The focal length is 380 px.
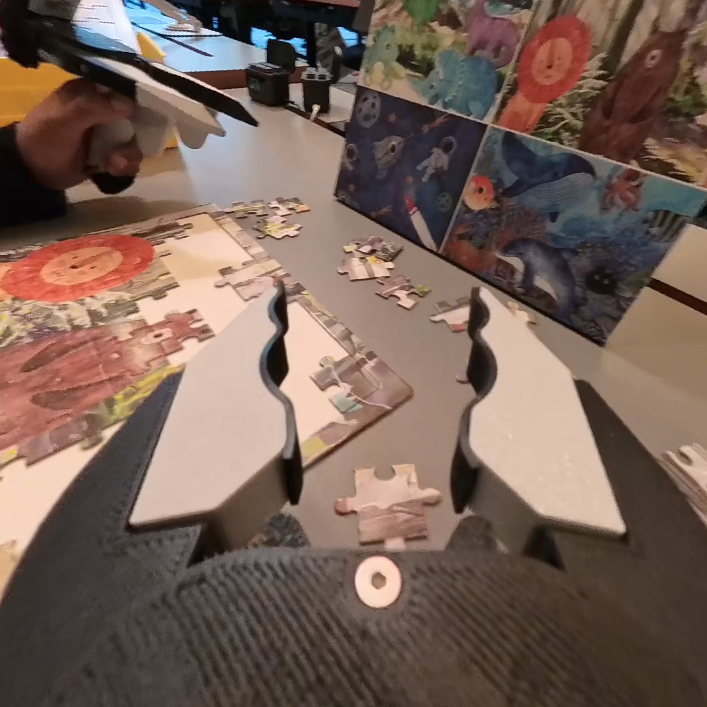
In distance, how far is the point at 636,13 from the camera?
0.635 ft

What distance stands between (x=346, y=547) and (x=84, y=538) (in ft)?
0.43

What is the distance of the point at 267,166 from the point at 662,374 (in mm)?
458

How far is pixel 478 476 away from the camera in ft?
0.23

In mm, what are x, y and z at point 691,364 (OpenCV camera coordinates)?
(238, 7, 250)

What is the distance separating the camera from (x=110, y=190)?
0.37 m

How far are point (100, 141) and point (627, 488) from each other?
43.2 cm

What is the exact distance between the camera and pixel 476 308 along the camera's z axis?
121 mm

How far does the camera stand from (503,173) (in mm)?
274

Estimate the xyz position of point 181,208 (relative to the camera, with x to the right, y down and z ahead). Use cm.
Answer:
(-16.9, -14.8, 38.0)

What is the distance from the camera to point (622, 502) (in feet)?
0.21

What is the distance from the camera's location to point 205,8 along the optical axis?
3335 millimetres

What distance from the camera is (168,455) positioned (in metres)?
0.07

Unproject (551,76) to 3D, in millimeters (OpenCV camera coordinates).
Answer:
(136, -190, 233)

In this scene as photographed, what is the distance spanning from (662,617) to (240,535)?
0.210ft

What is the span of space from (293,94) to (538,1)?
619mm

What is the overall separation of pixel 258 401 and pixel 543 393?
0.06 m

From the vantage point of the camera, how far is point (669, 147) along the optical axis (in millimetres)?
201
